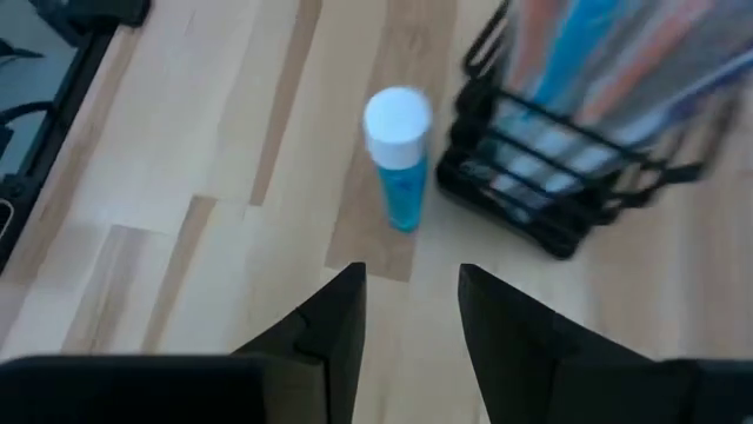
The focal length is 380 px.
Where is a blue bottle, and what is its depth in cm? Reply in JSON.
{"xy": [398, 107], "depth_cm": 12.8}
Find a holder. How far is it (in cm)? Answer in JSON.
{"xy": [558, 224], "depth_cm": 17.4}
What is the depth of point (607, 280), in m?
0.191
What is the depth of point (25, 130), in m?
0.236
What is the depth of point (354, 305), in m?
0.082
